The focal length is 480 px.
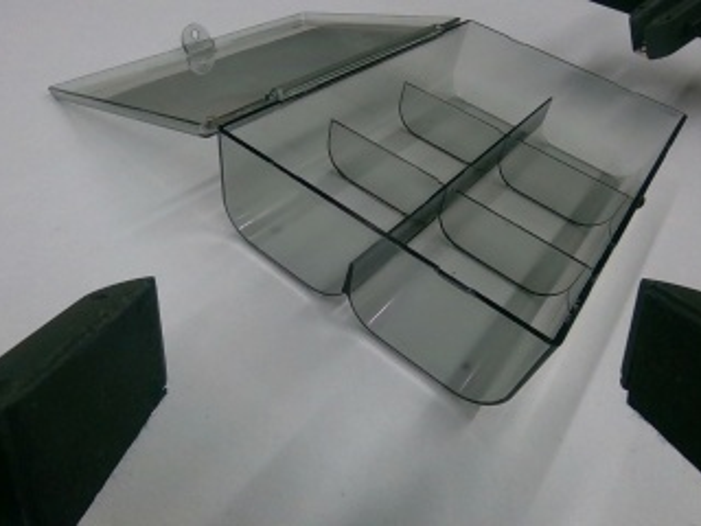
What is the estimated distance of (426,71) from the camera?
10.01 inches

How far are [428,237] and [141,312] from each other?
0.138 metres

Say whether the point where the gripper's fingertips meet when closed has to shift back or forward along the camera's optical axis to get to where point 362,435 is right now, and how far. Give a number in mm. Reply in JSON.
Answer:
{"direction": "forward", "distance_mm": 30}

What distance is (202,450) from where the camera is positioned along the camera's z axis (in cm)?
13.3

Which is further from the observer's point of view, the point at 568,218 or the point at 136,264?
the point at 568,218

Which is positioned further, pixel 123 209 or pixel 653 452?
pixel 123 209

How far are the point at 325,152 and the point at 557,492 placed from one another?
0.158m

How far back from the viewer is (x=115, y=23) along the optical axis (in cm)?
29.8

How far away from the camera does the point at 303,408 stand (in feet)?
0.479

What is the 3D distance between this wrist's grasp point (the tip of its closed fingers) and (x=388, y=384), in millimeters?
54

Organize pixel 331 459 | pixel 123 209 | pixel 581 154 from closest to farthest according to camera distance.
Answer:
pixel 331 459 → pixel 123 209 → pixel 581 154

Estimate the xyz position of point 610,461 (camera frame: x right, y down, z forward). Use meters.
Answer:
(0.082, 0.063, 0.150)

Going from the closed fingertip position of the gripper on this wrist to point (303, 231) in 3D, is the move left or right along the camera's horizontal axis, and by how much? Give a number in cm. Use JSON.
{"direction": "left", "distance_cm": 2.5}

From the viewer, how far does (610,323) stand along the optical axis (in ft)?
0.623

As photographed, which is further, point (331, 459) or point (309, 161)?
point (309, 161)

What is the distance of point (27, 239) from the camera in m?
0.173

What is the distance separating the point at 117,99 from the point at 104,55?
0.174ft

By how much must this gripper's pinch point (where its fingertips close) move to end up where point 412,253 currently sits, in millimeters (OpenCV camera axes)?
(7, -10, 16)

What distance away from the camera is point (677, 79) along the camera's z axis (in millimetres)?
381

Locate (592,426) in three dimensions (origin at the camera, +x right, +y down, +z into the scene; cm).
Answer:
(8.0, 5.4, 15.7)

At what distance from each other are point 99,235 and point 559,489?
0.180 meters

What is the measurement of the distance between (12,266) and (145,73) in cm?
14.4

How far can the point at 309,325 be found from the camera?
0.547ft

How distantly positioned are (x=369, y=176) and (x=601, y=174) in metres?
0.138

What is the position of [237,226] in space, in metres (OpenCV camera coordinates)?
(-0.043, -0.014, 0.183)

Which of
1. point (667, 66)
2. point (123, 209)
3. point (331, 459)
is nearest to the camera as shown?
point (331, 459)

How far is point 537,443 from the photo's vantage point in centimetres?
15.0
